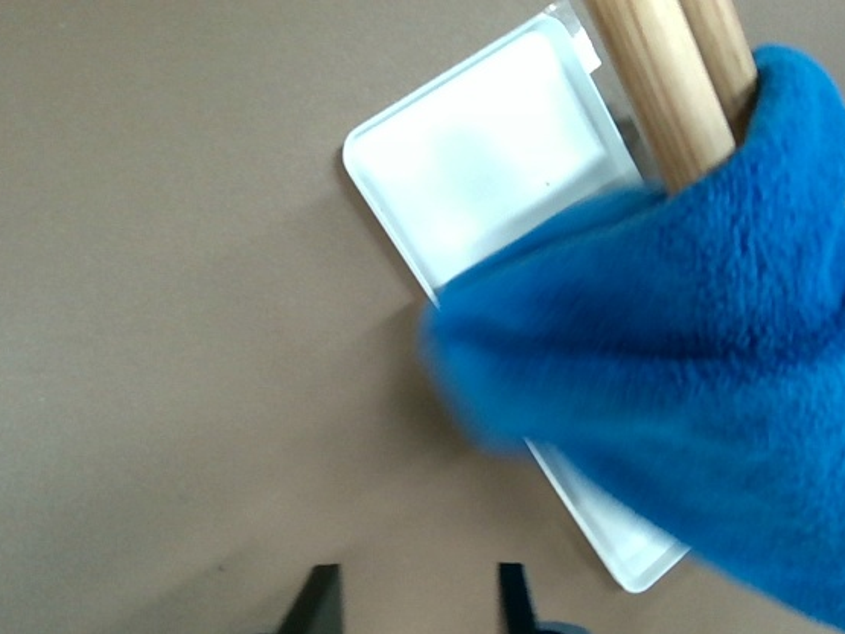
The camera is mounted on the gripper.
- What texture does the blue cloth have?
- Soft and fuzzy
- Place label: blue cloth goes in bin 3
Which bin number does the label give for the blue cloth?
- Bin 3
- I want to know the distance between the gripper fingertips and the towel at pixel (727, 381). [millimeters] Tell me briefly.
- About 99 mm.
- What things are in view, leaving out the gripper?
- A blue cloth, a white tray, wooden rods and a brown surface
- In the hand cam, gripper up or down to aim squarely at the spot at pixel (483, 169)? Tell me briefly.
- Up from the camera's view.
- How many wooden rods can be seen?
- Two
